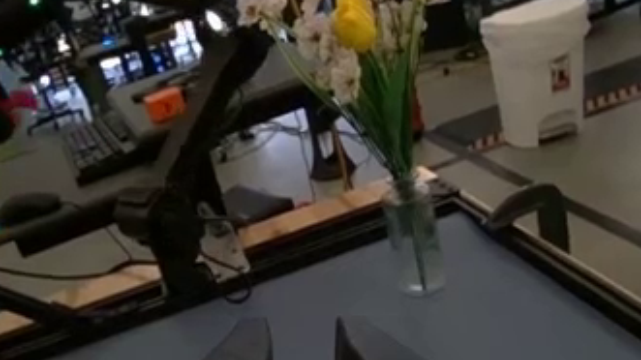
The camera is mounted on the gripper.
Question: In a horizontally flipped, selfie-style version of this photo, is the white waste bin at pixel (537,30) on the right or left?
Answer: Left.

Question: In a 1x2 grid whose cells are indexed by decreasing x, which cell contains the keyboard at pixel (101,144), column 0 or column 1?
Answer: Column 1.

